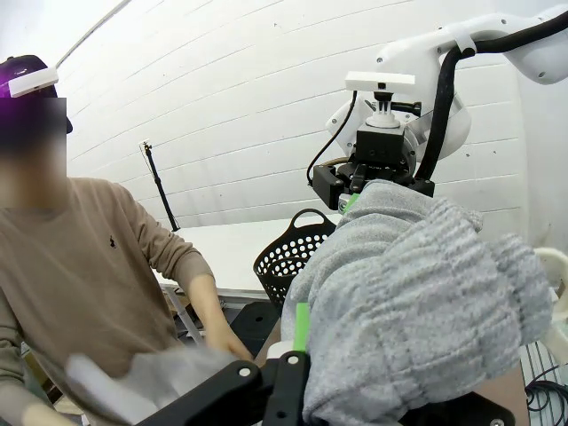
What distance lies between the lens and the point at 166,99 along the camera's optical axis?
6.167ft

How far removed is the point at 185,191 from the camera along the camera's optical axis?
6.954ft

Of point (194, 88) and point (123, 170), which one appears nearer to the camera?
point (194, 88)

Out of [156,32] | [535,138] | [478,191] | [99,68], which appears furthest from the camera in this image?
[99,68]

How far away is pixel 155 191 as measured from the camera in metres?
2.220

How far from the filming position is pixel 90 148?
231.6 cm

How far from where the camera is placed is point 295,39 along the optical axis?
58.10 inches

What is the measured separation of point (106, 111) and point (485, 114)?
2484 millimetres

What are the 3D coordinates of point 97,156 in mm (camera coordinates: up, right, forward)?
(501, -1533, 2324)

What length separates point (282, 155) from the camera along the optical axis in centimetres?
176.4

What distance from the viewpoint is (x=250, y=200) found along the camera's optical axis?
195.9cm

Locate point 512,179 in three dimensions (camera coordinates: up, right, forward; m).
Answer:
(0.192, 1.175, 1.342)

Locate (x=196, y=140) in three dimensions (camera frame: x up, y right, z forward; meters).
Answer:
(0.477, -0.537, 1.922)

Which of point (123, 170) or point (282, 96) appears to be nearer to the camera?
point (282, 96)

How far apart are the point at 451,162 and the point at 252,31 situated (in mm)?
1252

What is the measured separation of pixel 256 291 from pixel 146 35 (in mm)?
1789

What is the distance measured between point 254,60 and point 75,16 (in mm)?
1744

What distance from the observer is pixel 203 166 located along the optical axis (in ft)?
6.501

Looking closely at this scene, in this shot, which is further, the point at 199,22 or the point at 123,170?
the point at 123,170

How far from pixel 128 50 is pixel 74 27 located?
0.764 meters

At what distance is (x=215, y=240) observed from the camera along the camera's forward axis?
4.974ft

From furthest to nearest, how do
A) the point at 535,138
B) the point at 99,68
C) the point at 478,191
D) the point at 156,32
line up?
the point at 99,68 → the point at 156,32 → the point at 478,191 → the point at 535,138

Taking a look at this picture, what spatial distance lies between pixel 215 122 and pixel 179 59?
1.530 ft
